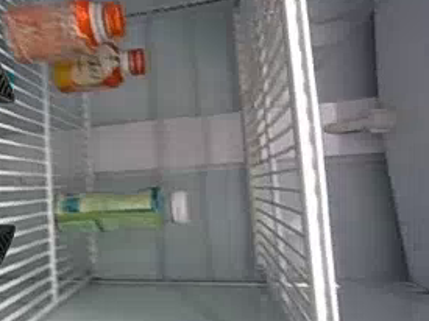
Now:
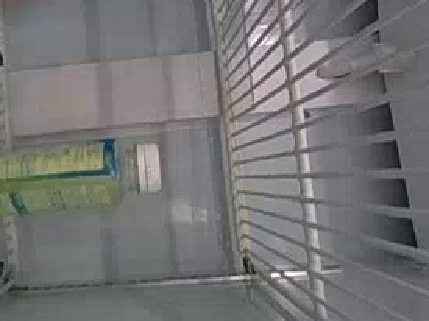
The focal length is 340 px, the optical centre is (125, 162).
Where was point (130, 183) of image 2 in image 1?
[167, 217]
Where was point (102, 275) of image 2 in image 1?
[155, 274]
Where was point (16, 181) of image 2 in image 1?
[98, 213]
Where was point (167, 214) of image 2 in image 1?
[205, 235]
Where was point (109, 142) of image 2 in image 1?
[155, 191]
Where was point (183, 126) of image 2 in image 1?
[218, 168]
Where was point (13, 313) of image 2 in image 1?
[94, 294]
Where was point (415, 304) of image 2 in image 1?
[370, 311]
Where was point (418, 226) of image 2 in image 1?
[409, 256]
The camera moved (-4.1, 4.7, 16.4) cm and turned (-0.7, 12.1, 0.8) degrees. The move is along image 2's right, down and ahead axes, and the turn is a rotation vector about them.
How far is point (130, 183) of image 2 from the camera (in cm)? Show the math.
Match in image 1: (167, 217)
Lens distortion: small
With the camera's turn undone = (167, 217) rotated by (0.7, -12.1, -0.8) degrees = (96, 212)
Parallax in x = 96 - 130 = -34 px
Pixels from centre = 96 - 125 = -29 px
Depth = (focal length · move right - pixels from centre · move ahead) / parallax = (340 · (-4.1) - (-29) · 16.4) / (-34) = (-1394 - (-475.6)) / (-34) = -918.4 / (-34) = 27.0 cm
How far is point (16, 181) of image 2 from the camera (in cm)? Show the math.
Match in image 1: (98, 213)
Lens distortion: small
With the camera's turn undone = (98, 213) rotated by (0.7, -12.1, -0.8) degrees = (24, 212)
Parallax in y = 212 - 181 = 31 px
Pixels from centre = 212 - 162 = 50 px
Depth = (focal length · move down - pixels from centre · move ahead) / parallax = (340 · 4.7 - 50 · 16.4) / 31 = (1598 - 820) / 31 = 778 / 31 = 25.1 cm
